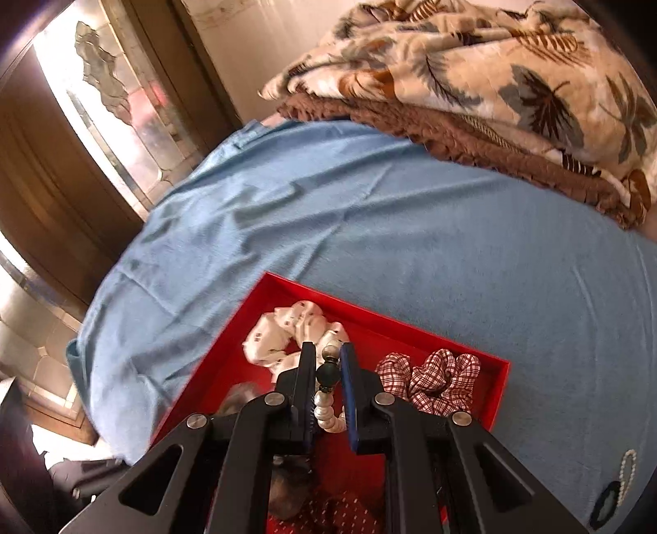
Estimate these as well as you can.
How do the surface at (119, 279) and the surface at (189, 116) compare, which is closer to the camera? the surface at (119, 279)
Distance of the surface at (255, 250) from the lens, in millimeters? 315 mm
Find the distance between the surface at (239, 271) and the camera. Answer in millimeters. 304 mm
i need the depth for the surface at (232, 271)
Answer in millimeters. 305 mm
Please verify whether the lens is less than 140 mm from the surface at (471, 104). no
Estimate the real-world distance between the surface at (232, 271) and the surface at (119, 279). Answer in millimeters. 292 mm
